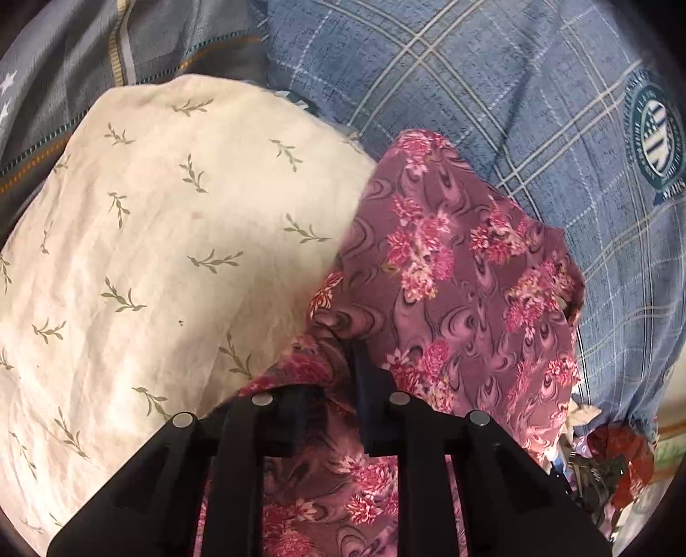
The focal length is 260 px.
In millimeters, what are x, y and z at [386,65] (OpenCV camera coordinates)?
(39, -154, 139)

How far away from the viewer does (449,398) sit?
5.31 inches

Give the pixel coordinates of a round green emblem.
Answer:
[654, 135]

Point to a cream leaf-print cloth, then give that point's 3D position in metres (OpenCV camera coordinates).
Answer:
[150,239], at (-0.083, -0.019, 0.099)

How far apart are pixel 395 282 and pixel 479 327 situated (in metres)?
0.08

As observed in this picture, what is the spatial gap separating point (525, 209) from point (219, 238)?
0.730ft

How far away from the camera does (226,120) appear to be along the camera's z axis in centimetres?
11.9

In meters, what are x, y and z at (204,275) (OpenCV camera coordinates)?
(-0.056, -0.002, 0.108)

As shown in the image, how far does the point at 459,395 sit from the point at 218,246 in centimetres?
16.0

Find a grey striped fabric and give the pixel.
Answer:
(107,51)

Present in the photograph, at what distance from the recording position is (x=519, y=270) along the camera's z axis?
0.17 meters

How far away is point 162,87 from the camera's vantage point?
103mm

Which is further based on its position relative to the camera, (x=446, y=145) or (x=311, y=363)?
(x=446, y=145)

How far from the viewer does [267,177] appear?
0.13m

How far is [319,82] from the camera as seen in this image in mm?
161

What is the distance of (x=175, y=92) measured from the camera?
0.350ft

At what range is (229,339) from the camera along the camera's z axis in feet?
0.35

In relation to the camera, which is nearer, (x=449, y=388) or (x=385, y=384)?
(x=385, y=384)

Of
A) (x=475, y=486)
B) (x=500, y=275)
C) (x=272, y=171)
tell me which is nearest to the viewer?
(x=475, y=486)

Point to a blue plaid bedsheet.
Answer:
(492, 86)

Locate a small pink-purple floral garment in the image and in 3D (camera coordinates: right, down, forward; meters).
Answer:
(463, 274), at (0.083, -0.004, 0.151)

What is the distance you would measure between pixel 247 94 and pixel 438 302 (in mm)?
168
